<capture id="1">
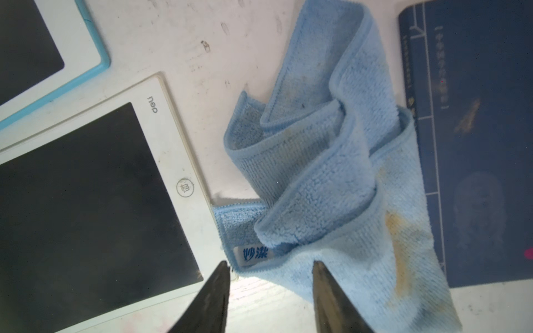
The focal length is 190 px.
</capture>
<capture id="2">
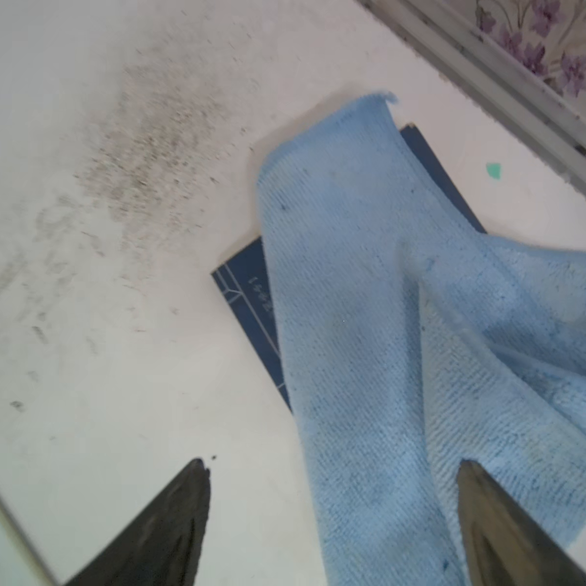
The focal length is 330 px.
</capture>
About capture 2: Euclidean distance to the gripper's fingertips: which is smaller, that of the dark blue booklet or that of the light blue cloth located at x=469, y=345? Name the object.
The light blue cloth
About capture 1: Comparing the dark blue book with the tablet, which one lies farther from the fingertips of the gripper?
The dark blue book
